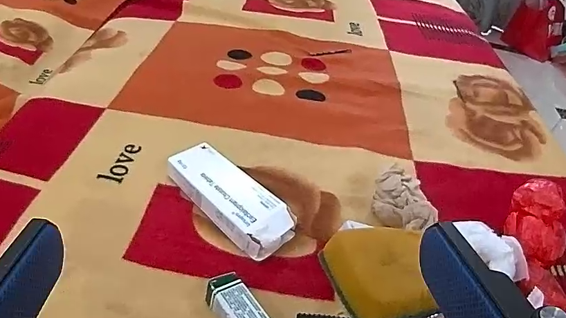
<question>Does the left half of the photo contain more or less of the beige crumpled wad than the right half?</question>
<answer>less</answer>
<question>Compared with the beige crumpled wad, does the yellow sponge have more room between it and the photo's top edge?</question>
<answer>yes</answer>
